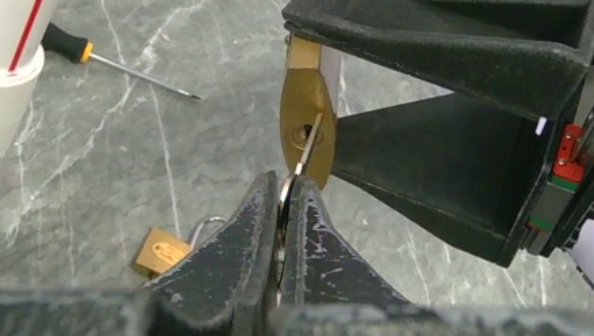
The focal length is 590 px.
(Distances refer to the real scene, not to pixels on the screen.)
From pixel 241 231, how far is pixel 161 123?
15.56 inches

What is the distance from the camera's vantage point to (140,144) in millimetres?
461

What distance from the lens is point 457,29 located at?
0.16 m

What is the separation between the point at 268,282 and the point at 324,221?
0.092ft

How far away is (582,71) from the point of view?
129mm

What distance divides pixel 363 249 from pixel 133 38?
27.6 centimetres

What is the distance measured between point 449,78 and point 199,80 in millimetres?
408

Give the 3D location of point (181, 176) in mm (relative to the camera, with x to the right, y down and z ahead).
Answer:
(-90, 6, 464)

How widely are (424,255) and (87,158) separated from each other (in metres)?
0.31

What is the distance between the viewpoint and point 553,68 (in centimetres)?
13.2

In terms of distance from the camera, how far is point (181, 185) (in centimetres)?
46.0

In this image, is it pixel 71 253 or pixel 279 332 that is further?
pixel 71 253

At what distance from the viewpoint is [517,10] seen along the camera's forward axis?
5.95 inches

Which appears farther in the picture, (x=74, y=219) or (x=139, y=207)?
(x=139, y=207)

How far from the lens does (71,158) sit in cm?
42.3

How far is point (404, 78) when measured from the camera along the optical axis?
0.72 meters

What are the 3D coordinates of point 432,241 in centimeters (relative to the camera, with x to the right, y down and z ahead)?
(13.3, 7.1, 57.7)

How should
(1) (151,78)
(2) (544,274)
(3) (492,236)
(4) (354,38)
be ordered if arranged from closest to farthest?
1. (4) (354,38)
2. (3) (492,236)
3. (1) (151,78)
4. (2) (544,274)

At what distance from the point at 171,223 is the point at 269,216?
0.34m

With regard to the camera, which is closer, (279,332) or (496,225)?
(279,332)

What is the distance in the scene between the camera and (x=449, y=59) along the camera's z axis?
0.15 meters

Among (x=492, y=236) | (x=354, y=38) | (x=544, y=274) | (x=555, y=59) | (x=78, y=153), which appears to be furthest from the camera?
(x=544, y=274)

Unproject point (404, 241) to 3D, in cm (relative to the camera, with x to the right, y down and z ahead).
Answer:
(10.1, 6.8, 55.5)
